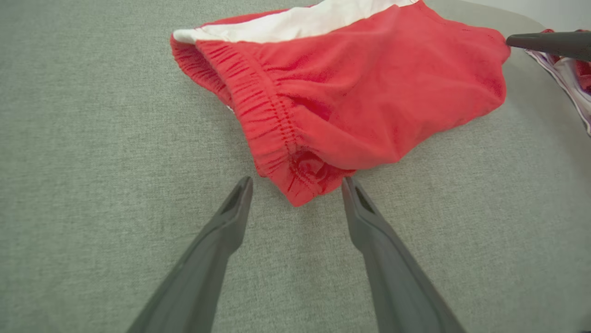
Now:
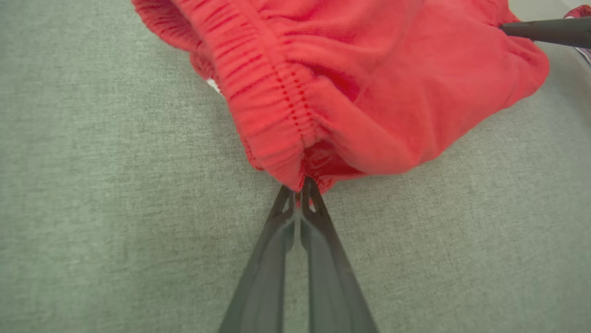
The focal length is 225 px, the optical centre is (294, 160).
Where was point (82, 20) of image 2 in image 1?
[126, 57]
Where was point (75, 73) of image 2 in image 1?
[123, 97]
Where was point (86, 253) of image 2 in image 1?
[133, 226]
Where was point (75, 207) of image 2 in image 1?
[126, 193]
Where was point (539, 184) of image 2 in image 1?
[496, 183]
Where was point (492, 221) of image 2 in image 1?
[450, 212]
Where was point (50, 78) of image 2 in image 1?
[104, 100]
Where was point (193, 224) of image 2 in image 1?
[211, 206]
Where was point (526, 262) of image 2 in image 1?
[483, 248]
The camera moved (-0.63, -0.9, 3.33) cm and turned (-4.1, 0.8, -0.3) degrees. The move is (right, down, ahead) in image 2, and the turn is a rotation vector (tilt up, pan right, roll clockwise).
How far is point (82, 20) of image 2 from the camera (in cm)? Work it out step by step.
Match in image 1: (126, 57)
Lens distortion: too large to triangulate
Depth ~ 11.2 cm
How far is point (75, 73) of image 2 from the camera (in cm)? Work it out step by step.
Match in image 1: (123, 97)
Lens distortion: too large to triangulate
Depth ~ 9.9 cm
